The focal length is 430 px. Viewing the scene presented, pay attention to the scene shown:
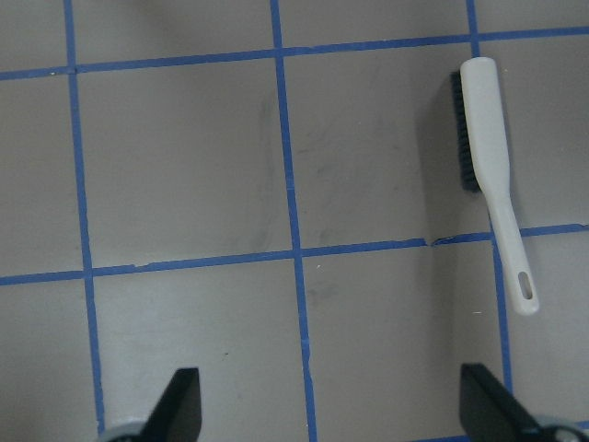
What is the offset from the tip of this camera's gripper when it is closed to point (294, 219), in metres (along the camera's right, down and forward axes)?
(-0.018, -0.058, 0.347)

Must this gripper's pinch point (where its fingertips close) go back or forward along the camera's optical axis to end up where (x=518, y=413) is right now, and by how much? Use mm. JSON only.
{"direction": "back", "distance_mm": 47}

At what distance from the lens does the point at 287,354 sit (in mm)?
505

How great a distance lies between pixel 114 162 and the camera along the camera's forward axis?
0.501 m

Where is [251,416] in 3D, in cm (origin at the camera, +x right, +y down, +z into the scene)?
(-5.7, 23.5, 50.3)

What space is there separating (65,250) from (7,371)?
0.157 m

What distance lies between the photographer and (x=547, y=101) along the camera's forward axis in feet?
1.697

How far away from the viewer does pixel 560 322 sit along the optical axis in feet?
1.688

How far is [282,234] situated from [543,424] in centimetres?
39.1

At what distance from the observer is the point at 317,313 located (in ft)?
1.661

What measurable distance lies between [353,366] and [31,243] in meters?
0.406

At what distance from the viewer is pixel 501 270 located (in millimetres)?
513

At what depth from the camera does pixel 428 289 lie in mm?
510

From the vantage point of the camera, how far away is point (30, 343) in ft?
1.626

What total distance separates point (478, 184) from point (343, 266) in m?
0.189

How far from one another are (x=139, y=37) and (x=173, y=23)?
4.4 cm

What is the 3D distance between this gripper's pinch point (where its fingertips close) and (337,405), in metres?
0.384

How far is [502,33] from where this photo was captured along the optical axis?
51.7 centimetres

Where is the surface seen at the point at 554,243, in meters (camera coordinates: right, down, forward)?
(0.309, 0.031, 0.515)

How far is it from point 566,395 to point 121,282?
55.2 centimetres

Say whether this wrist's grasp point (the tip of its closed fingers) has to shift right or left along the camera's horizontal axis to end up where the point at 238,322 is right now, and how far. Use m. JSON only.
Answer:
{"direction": "left", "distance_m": 0.083}

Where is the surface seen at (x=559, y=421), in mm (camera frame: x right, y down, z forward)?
(314, 246, 512)
